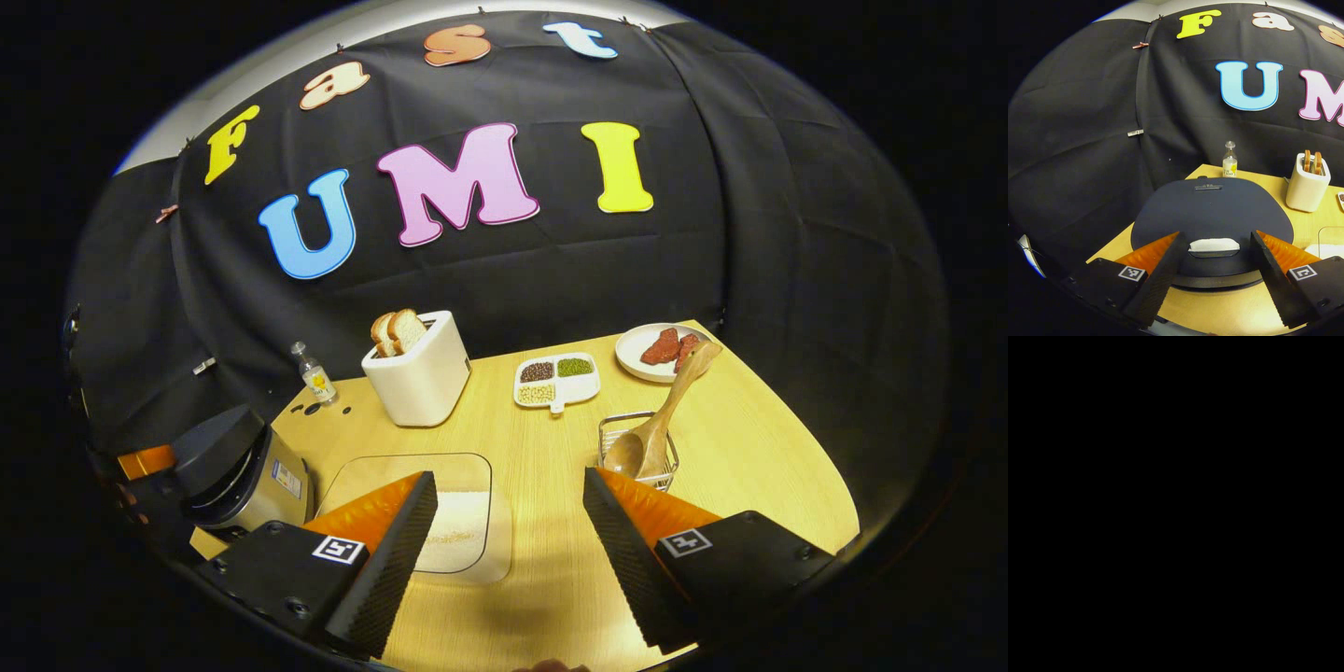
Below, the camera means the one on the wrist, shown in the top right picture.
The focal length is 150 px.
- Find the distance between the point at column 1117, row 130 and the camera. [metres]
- 0.800 metres
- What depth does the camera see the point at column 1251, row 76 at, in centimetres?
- 51.6 centimetres
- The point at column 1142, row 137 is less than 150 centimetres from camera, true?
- yes
